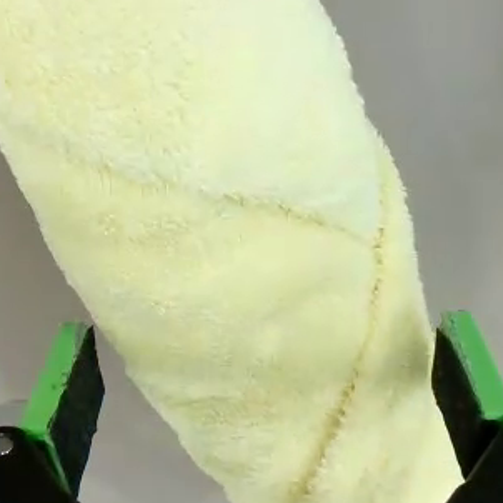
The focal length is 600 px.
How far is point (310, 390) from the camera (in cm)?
13.4
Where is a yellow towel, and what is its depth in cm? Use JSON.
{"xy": [210, 207], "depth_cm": 11.6}
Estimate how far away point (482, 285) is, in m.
0.246
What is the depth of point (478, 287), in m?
0.244
